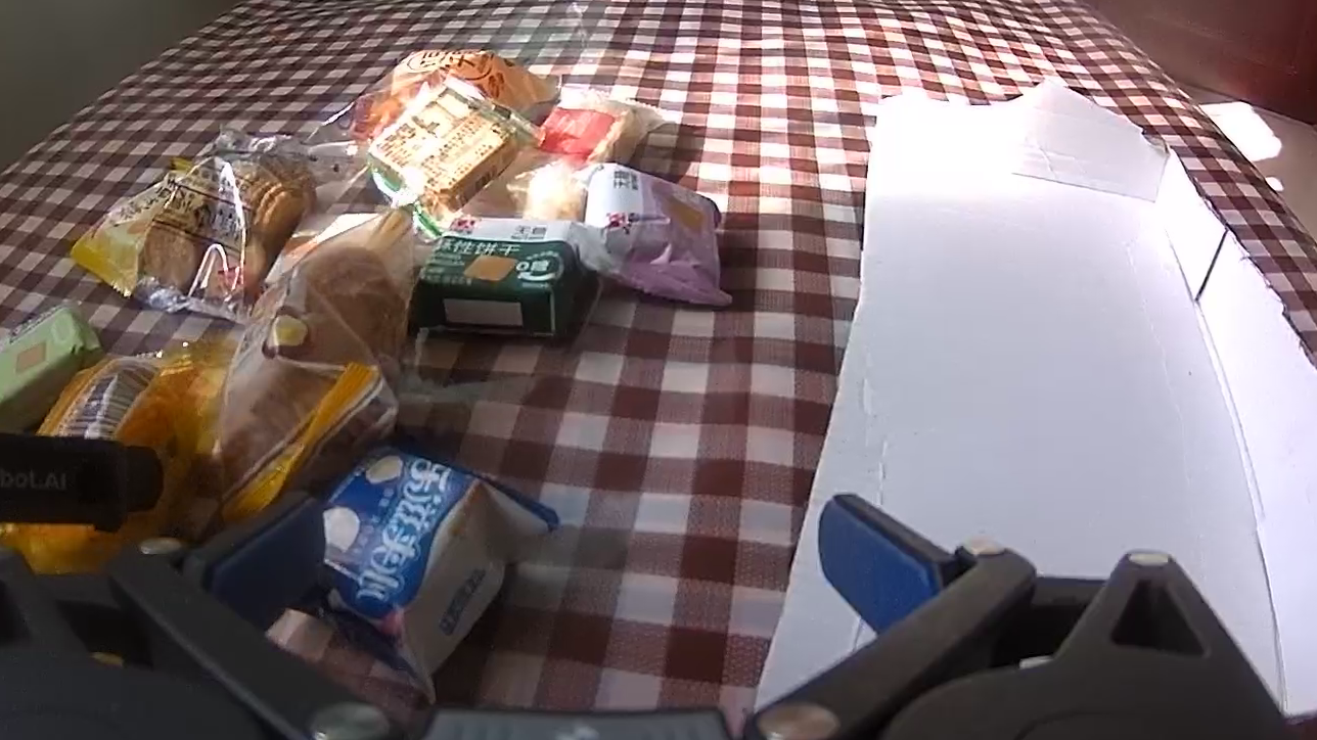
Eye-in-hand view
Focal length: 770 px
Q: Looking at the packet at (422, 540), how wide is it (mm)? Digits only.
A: 50
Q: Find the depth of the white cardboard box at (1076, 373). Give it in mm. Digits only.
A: 235
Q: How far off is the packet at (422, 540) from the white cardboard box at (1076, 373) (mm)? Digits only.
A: 229
